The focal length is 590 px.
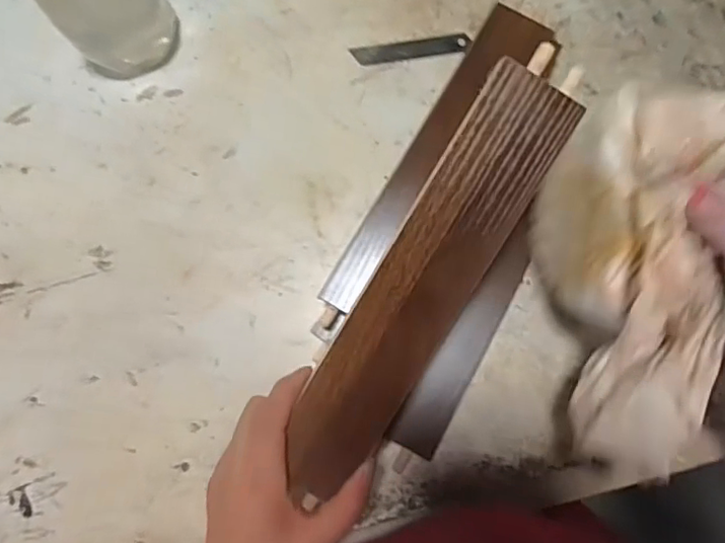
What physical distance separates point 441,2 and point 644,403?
358 millimetres

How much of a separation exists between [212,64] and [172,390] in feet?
0.869

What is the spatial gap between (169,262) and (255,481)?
0.214 meters

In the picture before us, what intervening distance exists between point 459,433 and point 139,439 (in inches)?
9.44

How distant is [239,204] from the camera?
471mm

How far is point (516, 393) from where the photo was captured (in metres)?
0.435

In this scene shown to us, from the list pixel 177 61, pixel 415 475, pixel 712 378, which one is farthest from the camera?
pixel 177 61

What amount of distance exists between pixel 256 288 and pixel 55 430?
18.3 centimetres

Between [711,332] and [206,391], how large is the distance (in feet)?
1.112

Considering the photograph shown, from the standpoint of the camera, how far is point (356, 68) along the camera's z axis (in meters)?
0.482

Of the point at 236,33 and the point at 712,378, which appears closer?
the point at 712,378

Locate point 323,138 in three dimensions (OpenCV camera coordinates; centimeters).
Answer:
(-3.1, -10.7, 47.3)

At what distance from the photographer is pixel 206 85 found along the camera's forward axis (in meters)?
0.486

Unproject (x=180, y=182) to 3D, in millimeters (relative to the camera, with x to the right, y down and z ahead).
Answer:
(-144, -71, 474)

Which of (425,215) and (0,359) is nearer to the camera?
(425,215)

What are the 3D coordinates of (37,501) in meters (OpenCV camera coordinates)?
(-0.240, 0.170, 0.442)

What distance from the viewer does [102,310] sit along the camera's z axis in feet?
1.509

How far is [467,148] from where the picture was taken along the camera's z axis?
0.300m

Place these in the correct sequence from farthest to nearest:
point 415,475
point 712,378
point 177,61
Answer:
point 177,61 > point 415,475 > point 712,378

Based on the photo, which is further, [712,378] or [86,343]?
[86,343]

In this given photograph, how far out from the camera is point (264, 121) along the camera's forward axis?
0.478 metres

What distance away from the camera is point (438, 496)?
43.2 cm

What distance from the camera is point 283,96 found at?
1.577ft
